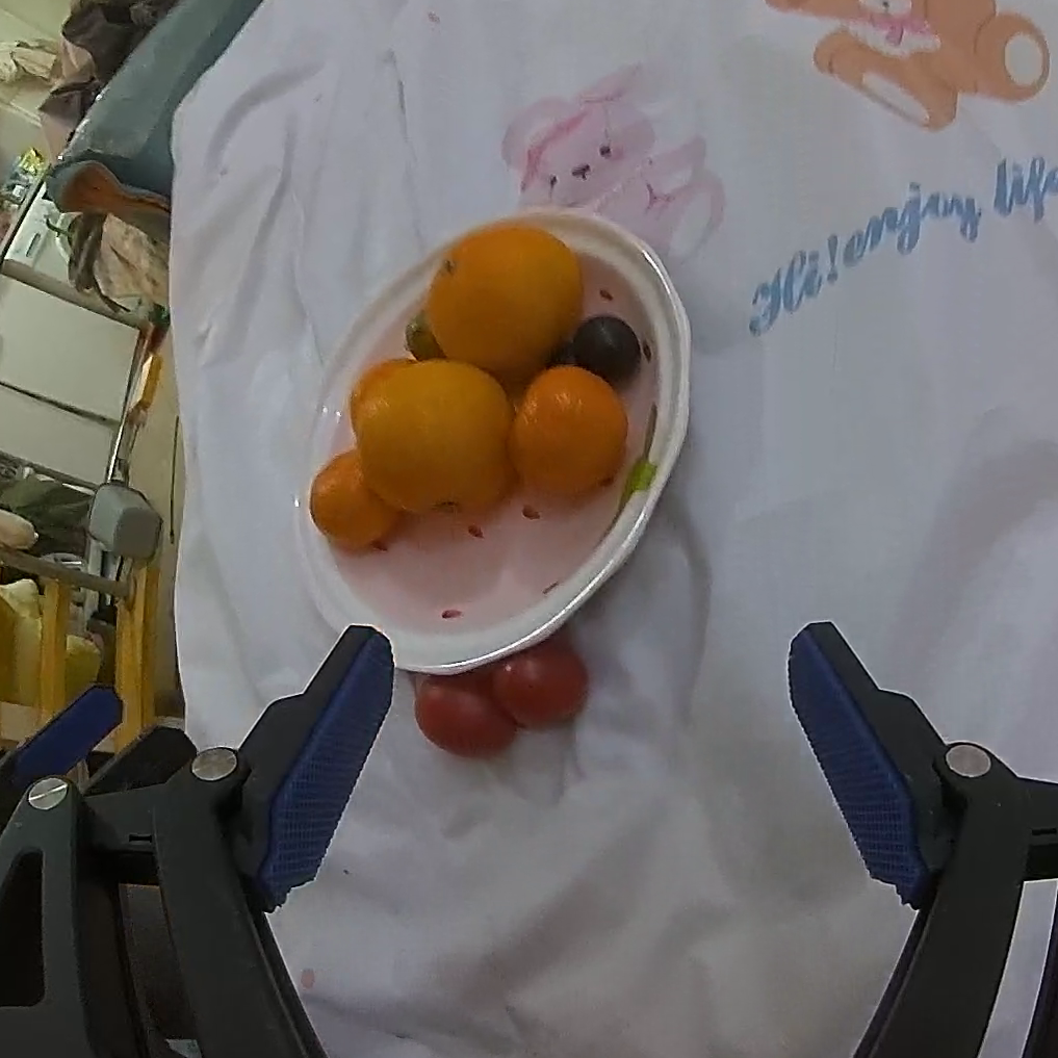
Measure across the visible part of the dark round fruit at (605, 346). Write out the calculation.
Real size ≈ 2.6 cm
Edges: (576, 330), (639, 364)
Size in pixels = sqrt((639 - 576)^2 + (364 - 330)^2) = 72 px
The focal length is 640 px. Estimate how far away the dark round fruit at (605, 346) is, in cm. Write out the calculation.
Distance = focal length * real size / size in pixels = 640 * 2.6 / 72 = 23.1 cm
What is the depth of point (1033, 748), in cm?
12.2
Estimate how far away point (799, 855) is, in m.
0.148
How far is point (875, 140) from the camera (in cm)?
18.7
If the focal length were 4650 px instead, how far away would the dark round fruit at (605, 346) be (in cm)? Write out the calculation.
Distance = focal length * real size / size in pixels = 4650 * 2.6 / 72 = 167.9 cm
